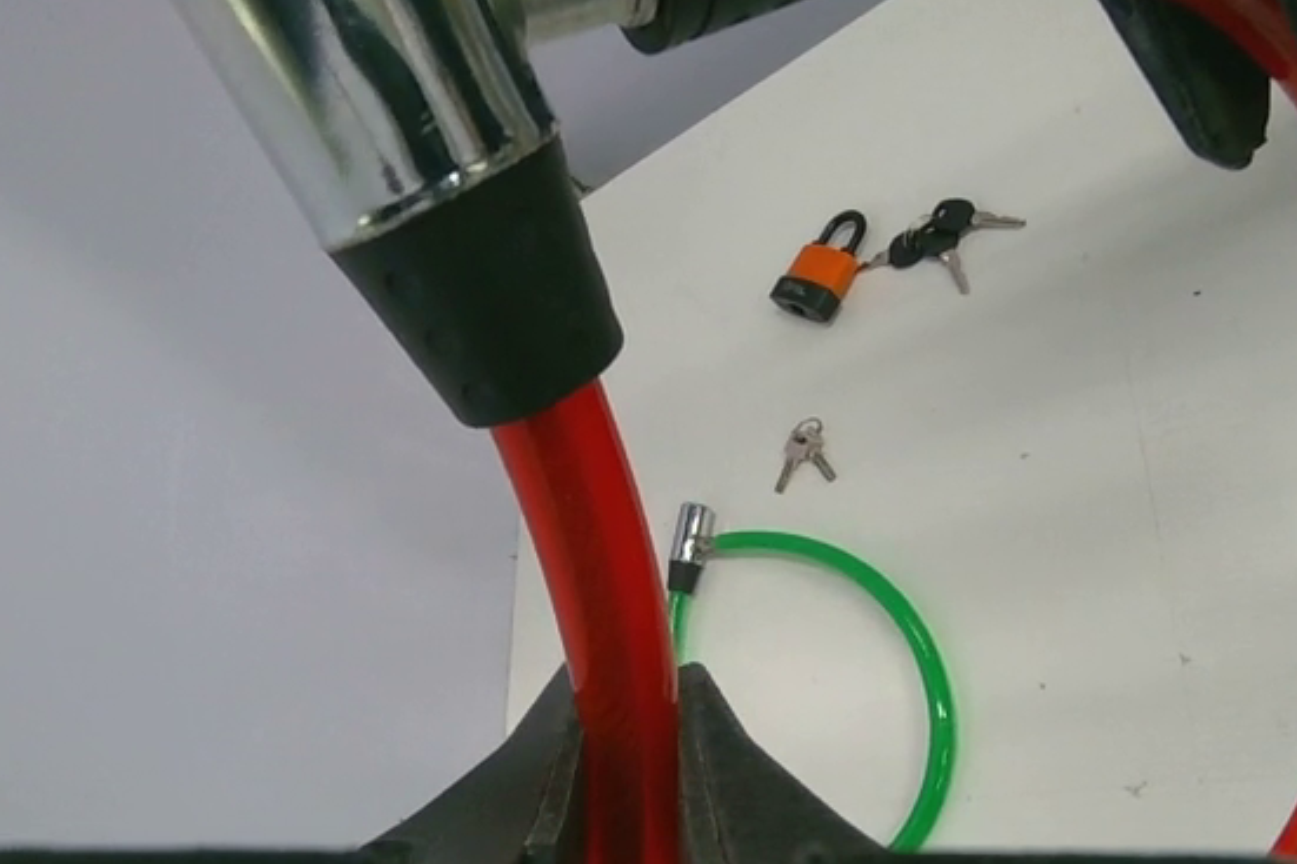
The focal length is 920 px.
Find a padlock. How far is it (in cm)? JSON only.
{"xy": [808, 293], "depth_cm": 57.4}
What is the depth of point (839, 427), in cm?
55.7
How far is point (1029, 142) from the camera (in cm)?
51.8
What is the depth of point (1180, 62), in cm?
12.8
